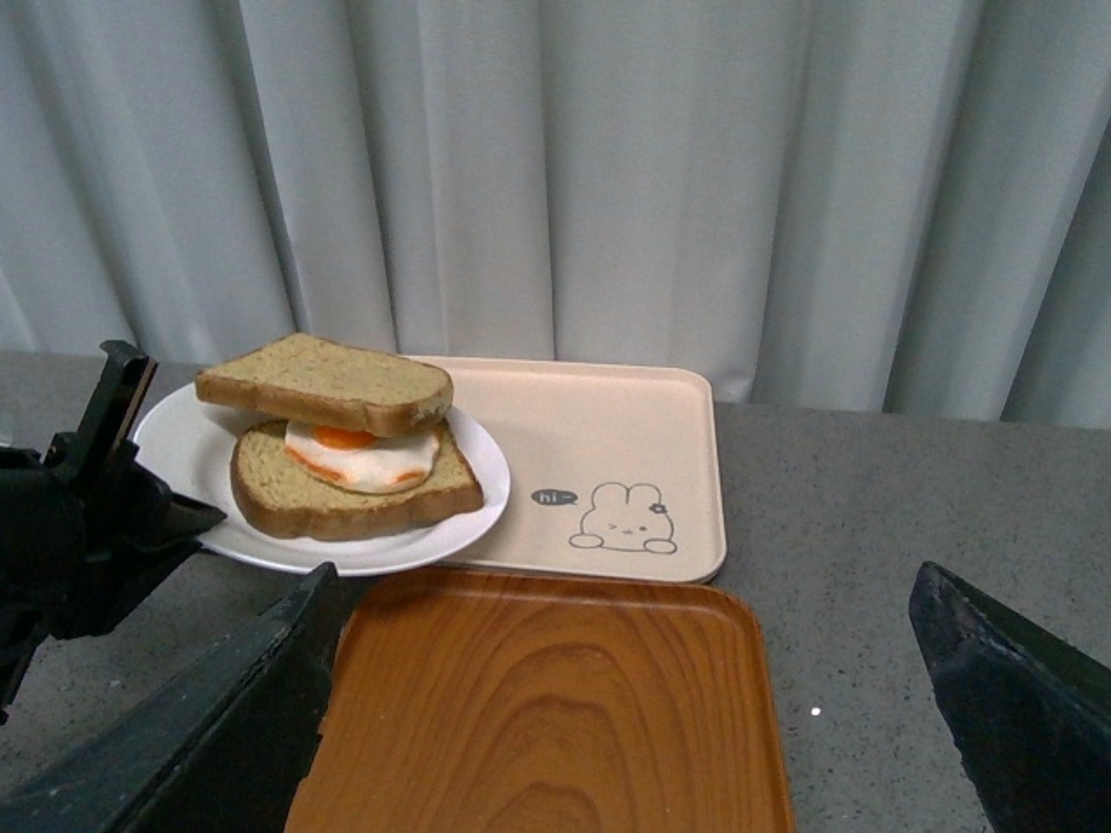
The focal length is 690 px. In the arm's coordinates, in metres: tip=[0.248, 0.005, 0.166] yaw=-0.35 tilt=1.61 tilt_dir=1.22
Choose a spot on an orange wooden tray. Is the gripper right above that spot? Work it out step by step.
Orange wooden tray: at (504, 701)
Going straight down, the gripper lands: below the image
Error right in the image ≈ -0.042 m
Error up in the image ≈ 0.161 m
Image right, in the arm's axes = (cos(yaw), sin(yaw)) = (cos(-0.35), sin(-0.35)) = (0.939, -0.343)
Image up, in the arm's axes = (-sin(yaw), cos(yaw)) = (0.343, 0.939)
Move = error right × image right + error up × image up = -0.042 × (0.939, -0.343) + 0.161 × (0.343, 0.939) = (0.016, 0.166) m
Goal = tip + move = (0.248, 0.005) + (0.016, 0.166) = (0.264, 0.171) m
Distance to move = √(0.016² + 0.166²) = 0.167 m
Lined up (within 0.02 m)? 0.167 ≥ 0.02, so no
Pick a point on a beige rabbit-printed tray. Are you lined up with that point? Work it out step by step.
Beige rabbit-printed tray: at (611, 446)
Going straight down, the gripper lands: below the image
Error right in the image ≈ 0.026 m
Error up in the image ≈ 0.384 m
Image right, in the arm's axes = (cos(yaw), sin(yaw)) = (cos(-0.35), sin(-0.35)) = (0.939, -0.343)
Image up, in the arm's axes = (-sin(yaw), cos(yaw)) = (0.343, 0.939)
Move = error right × image right + error up × image up = 0.026 × (0.939, -0.343) + 0.384 × (0.343, 0.939) = (0.156, 0.352) m
Goal = tip + move = (0.248, 0.005) + (0.156, 0.352) = (0.404, 0.357) m
Distance to move = √(0.156² + 0.352²) = 0.385 m
Lined up (within 0.02 m)? 0.385 ≥ 0.02, so no
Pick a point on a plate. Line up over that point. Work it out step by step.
Plate: at (186, 434)
Going straight down, the gripper lands: below the image
Error right in the image ≈ -0.254 m
Error up in the image ≈ 0.311 m
Image right, in the arm's axes = (cos(yaw), sin(yaw)) = (cos(-0.35), sin(-0.35)) = (0.939, -0.343)
Image up, in the arm's axes = (-sin(yaw), cos(yaw)) = (0.343, 0.939)
Move = error right × image right + error up × image up = -0.254 × (0.939, -0.343) + 0.311 × (0.343, 0.939) = (-0.132, 0.379) m
Goal = tip + move = (0.248, 0.005) + (-0.132, 0.379) = (0.116, 0.384) m
Distance to move = √((-0.132)² + 0.379²) = 0.401 m
Lined up already (within 0.02 m)? 0.401 ≥ 0.02, so no
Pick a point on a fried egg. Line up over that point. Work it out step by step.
Fried egg: at (356, 460)
Going straight down, the gripper lands: below the image
Error right in the image ≈ -0.135 m
Error up in the image ≈ 0.280 m
Image right, in the arm's axes = (cos(yaw), sin(yaw)) = (cos(-0.35), sin(-0.35)) = (0.939, -0.343)
Image up, in the arm's axes = (-sin(yaw), cos(yaw)) = (0.343, 0.939)
Move = error right × image right + error up × image up = -0.135 × (0.939, -0.343) + 0.280 × (0.343, 0.939) = (-0.031, 0.309) m
Goal = tip + move = (0.248, 0.005) + (-0.031, 0.309) = (0.217, 0.314) m
Distance to move = √((-0.031)² + 0.309²) = 0.311 m
Lined up already (within 0.02 m)? 0.311 ≥ 0.02, so no
